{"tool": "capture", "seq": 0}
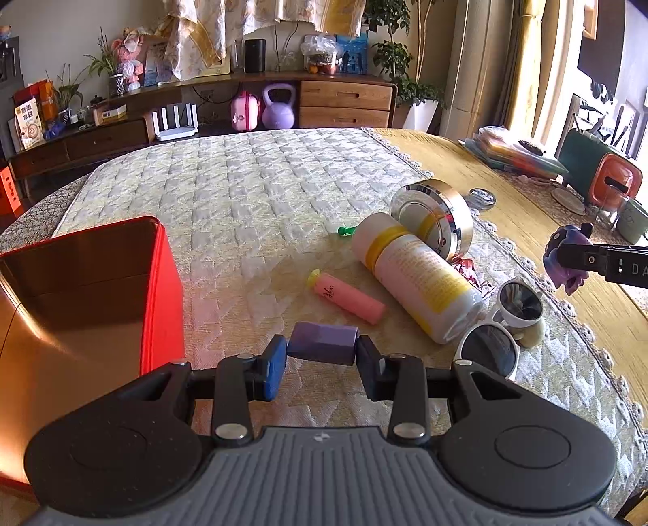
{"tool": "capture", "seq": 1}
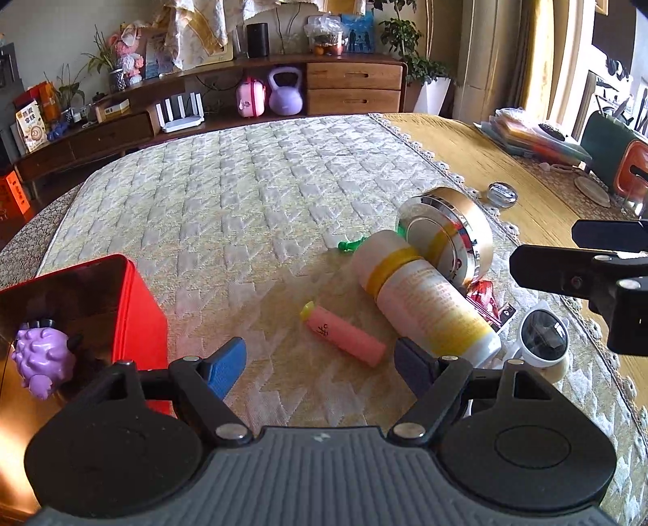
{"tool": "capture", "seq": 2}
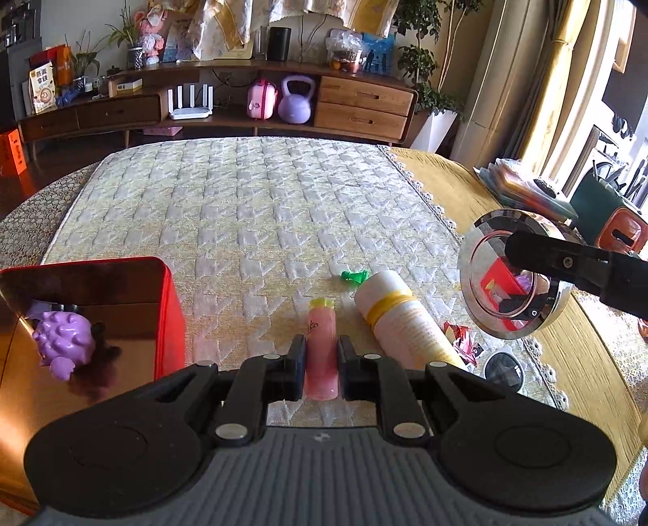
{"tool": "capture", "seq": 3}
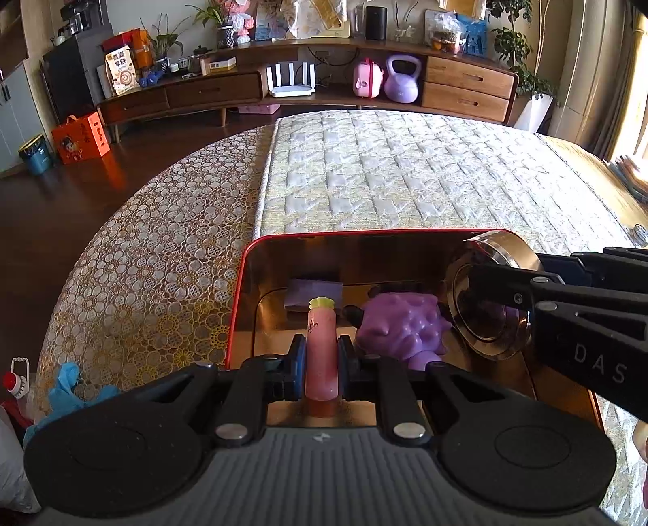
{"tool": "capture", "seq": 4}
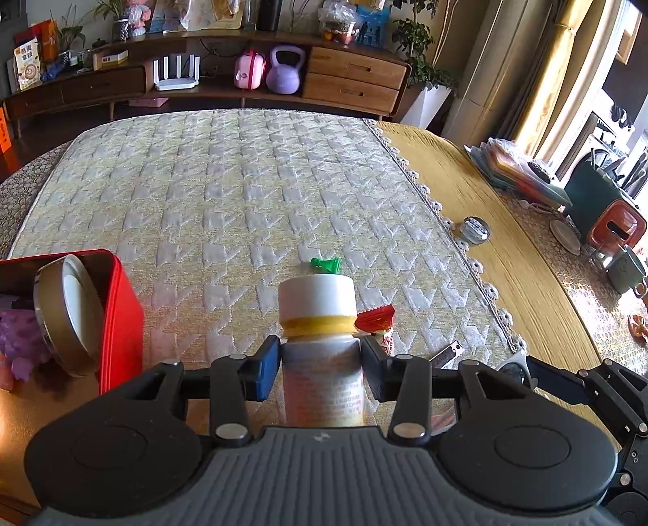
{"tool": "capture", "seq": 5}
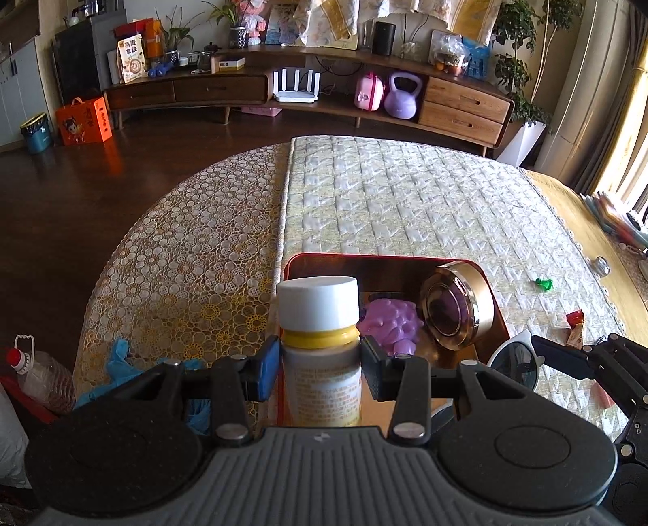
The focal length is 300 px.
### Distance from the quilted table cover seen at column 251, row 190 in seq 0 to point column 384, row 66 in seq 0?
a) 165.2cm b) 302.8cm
a

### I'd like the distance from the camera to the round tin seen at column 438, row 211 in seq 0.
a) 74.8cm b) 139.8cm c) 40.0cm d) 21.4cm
d

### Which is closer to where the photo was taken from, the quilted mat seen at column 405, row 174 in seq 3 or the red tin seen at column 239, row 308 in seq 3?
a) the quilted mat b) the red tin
b

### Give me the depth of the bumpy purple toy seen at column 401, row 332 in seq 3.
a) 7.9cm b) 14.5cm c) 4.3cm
b

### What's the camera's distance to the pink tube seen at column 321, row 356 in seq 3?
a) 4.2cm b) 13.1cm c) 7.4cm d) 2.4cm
b

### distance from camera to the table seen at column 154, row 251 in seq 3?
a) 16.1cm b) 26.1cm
b

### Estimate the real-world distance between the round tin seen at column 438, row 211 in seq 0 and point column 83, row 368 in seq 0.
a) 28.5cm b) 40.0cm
a

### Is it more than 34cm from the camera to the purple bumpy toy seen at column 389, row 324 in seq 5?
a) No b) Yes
a

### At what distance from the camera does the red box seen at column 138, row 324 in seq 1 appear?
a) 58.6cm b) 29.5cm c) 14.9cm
c

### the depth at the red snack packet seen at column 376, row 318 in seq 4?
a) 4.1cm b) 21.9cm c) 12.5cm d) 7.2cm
b

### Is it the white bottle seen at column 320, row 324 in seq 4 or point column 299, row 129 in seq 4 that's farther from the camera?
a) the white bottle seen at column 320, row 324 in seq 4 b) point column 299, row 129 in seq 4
b

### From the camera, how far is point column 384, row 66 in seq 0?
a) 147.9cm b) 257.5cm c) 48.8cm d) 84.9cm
a

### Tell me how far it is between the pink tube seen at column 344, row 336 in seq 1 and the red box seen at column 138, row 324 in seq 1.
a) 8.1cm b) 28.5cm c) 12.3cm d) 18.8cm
c

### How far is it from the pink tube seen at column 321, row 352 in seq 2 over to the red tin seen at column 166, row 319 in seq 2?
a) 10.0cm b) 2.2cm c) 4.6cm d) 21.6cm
a

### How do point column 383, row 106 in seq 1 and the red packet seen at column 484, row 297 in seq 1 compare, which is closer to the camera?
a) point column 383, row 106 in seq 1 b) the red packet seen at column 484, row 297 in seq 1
b

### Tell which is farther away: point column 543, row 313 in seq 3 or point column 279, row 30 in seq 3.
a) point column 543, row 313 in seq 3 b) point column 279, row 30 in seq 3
b

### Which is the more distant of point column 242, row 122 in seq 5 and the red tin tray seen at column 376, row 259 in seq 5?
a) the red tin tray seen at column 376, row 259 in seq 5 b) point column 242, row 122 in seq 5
b

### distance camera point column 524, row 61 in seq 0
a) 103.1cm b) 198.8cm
a

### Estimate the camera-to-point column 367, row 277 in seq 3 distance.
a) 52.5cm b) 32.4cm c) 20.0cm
c

